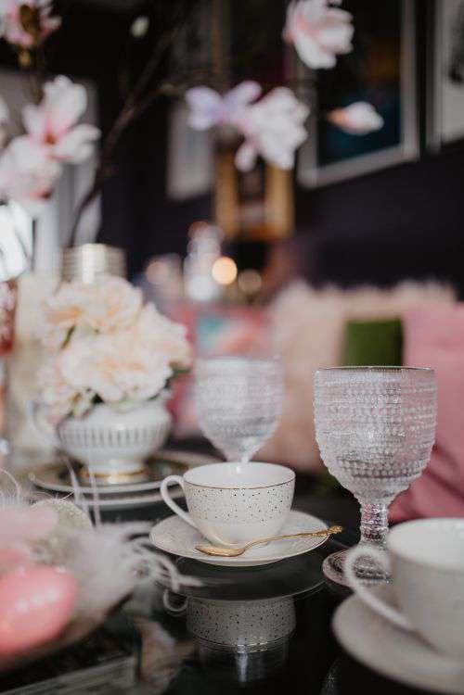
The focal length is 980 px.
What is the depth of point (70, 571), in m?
0.674
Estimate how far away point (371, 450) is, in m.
0.788
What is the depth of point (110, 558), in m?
0.686
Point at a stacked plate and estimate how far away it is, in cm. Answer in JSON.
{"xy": [118, 493], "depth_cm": 103.5}
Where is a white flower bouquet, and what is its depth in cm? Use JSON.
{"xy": [106, 349], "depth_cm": 102.3}
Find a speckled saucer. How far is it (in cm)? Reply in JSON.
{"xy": [255, 557], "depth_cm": 80.2}
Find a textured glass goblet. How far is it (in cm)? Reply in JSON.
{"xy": [374, 441], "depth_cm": 78.7}
